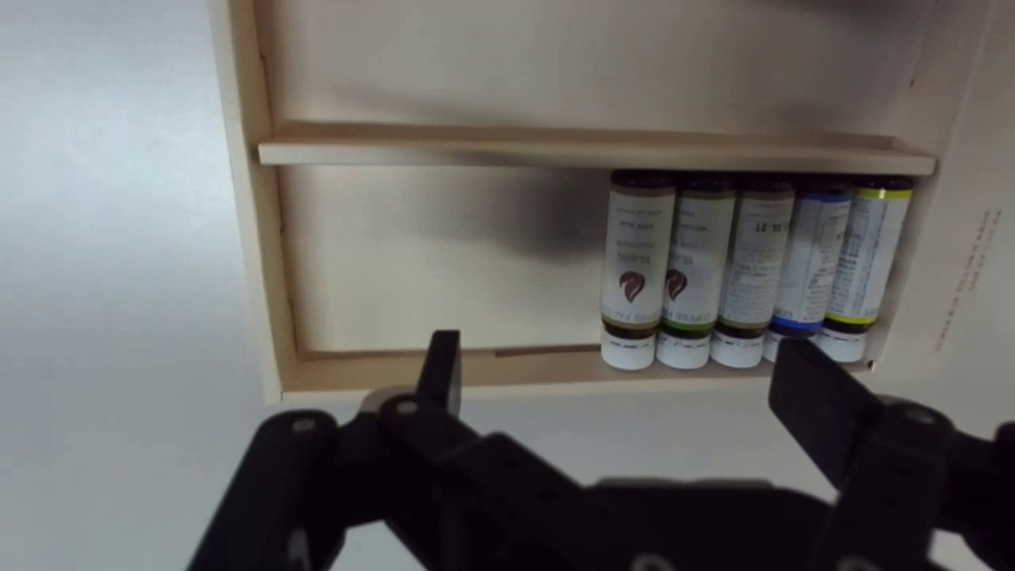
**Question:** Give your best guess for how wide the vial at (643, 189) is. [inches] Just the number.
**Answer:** 0.9

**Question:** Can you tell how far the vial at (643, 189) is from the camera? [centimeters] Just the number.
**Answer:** 20.9

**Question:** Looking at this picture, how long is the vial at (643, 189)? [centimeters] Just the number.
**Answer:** 8.1

